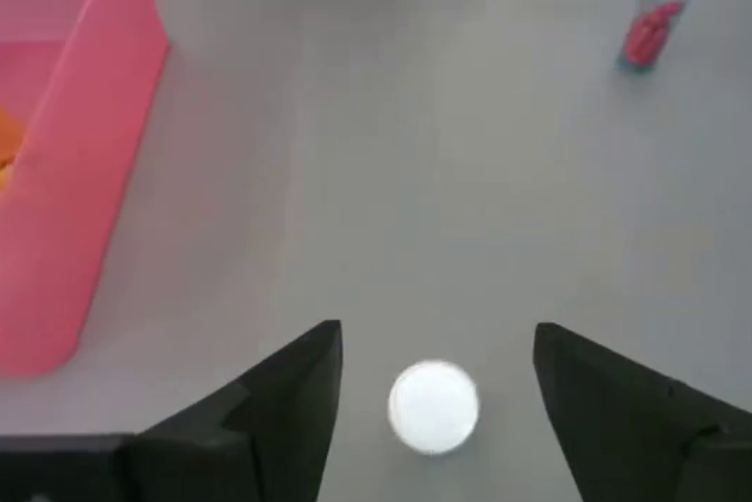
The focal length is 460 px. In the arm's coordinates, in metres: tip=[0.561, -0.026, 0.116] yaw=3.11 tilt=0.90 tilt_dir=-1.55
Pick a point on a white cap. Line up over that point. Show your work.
White cap: at (435, 407)
Spot straight below the gripper: (440, 381)
Error right in the image ≈ -0.002 m
Error up in the image ≈ -0.008 m
Image right, in the arm's axes = (cos(yaw), sin(yaw)) = (cos(3.11), sin(3.11)) = (-1.000, 0.032)
Image up, in the arm's axes = (-sin(yaw), cos(yaw)) = (-0.032, -1.000)
Move = error right × image right + error up × image up = -0.002 × (-1.000, 0.032) + (-0.008) × (-0.032, -1.000) = (0.002, 0.008) m
New position = tip + move = (0.561, -0.026) + (0.002, 0.008) = (0.563, -0.018) m
Length of the move = √(0.002² + 0.008²) = 0.008 m
Lined up before moving (within 0.02 m)? 0.008 < 0.02, so yes
